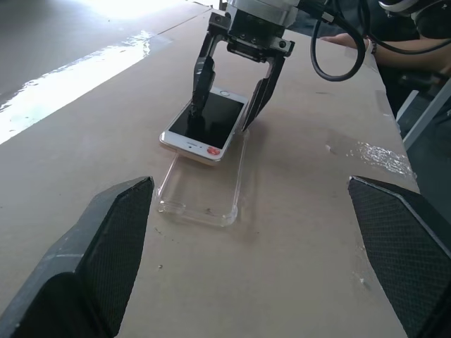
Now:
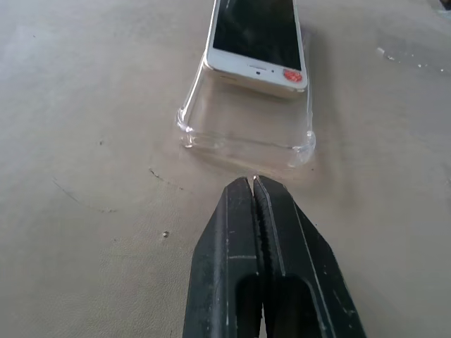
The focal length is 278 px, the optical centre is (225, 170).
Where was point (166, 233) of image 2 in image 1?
[161, 266]
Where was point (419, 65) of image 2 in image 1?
[360, 157]
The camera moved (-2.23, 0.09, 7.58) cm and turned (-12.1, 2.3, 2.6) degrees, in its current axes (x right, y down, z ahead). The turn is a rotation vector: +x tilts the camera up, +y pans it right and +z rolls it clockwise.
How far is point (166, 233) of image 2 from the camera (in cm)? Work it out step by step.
In image 1: (161, 266)
Lens distortion: small
Without the rotation = (161, 266) rotated by (12.1, -2.3, -2.6) degrees = (156, 207)
Disparity in y = 207 - 233 = -26 px
Pixels from centre = 207 - 170 = 37 px
Depth = (focal length * move down - pixels from centre * move ahead) / disparity = (278 * 0.09 - 37 * 7.58) / (-26) = (25.02 - 280.46) / (-26) = -255.44 / (-26) = 9.8 cm
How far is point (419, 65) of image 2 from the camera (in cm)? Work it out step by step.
In image 1: (360, 157)
Lens distortion: small
Without the rotation = (360, 157) rotated by (12.1, -2.3, -2.6) degrees = (349, 91)
Disparity in x = 349 - 419 = -70 px
Pixels from centre = 349 - 225 = 124 px
Depth = (focal length * move right - pixels from centre * move ahead) / disparity = (278 * (-2.23) - 124 * 7.58) / (-70) = (-619.94 - 939.92) / (-70) = -1559.86 / (-70) = 22.3 cm
